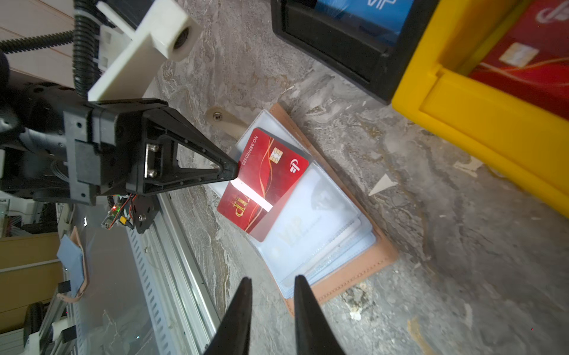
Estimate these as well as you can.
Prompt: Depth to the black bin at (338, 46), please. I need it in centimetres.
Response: About 13.4 cm

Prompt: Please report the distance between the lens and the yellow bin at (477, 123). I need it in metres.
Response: About 0.091 m

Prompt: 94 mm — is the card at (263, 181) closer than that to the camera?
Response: No

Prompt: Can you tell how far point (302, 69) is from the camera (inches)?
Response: About 7.6 in

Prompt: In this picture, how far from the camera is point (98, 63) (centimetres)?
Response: About 13.5 cm

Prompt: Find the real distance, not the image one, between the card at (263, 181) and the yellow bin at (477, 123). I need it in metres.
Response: About 0.131 m

